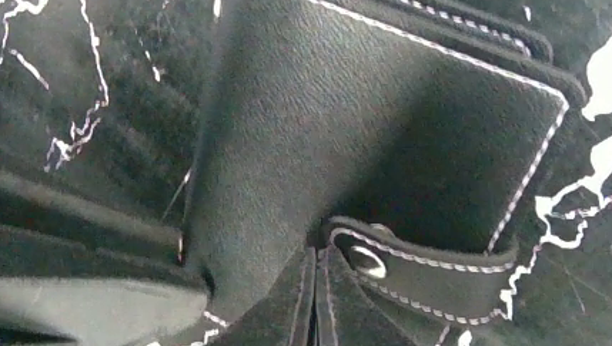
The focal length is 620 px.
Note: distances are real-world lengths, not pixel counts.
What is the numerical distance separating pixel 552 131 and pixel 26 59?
153 millimetres

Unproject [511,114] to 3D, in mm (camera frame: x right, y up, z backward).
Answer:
(40, 11, -119)

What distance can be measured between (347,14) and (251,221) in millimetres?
60

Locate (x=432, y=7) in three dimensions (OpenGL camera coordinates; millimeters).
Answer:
(26, 34, -128)

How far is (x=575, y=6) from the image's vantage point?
0.390 ft

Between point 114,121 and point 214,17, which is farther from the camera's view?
point 114,121

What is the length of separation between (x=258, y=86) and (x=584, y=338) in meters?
0.098

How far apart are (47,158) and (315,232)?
104mm

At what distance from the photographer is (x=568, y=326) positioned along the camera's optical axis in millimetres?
147

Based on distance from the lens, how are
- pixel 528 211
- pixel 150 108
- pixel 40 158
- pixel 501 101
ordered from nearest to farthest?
1. pixel 501 101
2. pixel 528 211
3. pixel 150 108
4. pixel 40 158

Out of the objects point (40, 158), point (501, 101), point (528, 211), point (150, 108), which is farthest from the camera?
point (40, 158)

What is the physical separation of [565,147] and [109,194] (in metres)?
0.137

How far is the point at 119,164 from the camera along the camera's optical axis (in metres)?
0.191

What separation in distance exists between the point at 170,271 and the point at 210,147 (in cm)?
3.6

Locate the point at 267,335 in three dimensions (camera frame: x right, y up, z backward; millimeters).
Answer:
(-6, -24, -90)

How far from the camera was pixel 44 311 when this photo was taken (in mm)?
142

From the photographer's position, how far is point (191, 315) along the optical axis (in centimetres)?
17.0

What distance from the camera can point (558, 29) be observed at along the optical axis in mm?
122

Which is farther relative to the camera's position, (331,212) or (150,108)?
(150,108)

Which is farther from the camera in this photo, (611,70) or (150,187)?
(150,187)

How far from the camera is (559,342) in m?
0.149

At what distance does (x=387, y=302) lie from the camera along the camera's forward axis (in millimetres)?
145

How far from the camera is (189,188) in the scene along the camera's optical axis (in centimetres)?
16.7
